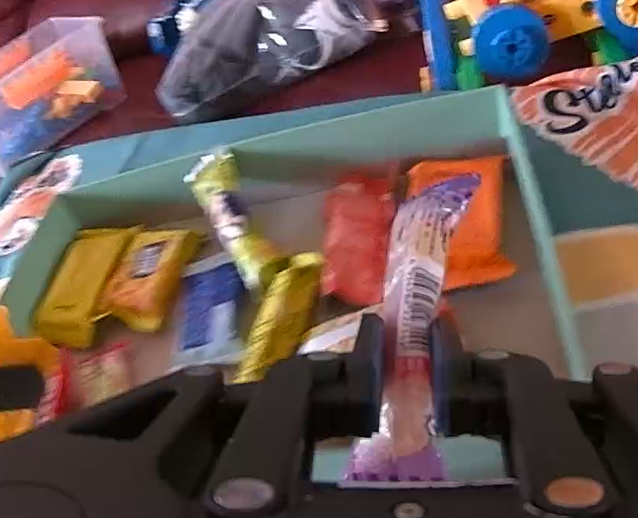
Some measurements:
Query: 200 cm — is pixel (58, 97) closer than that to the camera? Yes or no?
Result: Yes
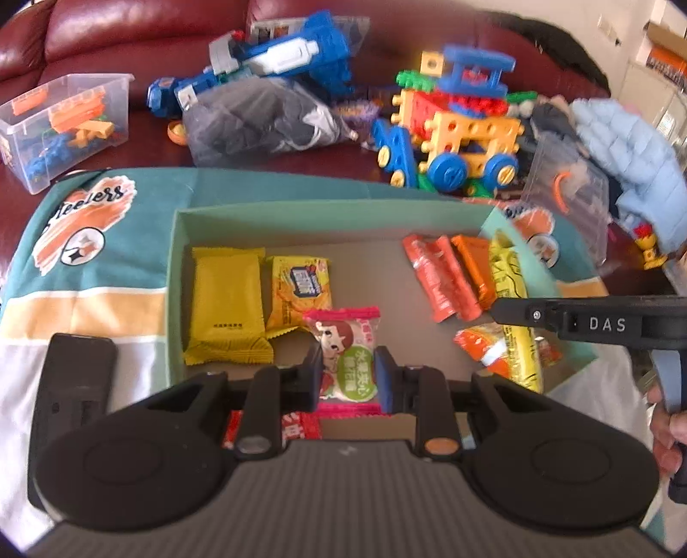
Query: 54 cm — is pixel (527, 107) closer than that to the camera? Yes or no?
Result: No
